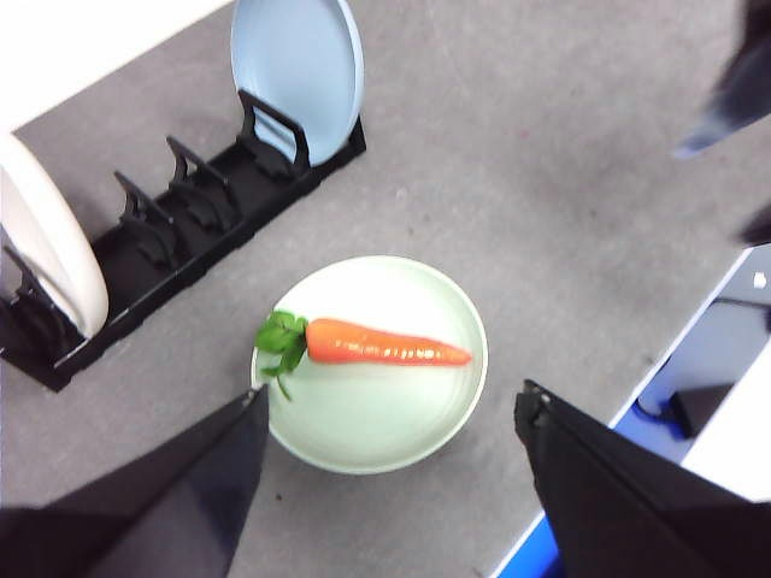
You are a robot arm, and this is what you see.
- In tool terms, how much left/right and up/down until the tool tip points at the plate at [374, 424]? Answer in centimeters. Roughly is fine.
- Go 2 centimeters left and 19 centimeters down.
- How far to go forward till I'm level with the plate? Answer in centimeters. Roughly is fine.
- It's 27 centimeters.
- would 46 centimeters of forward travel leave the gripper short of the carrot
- nope
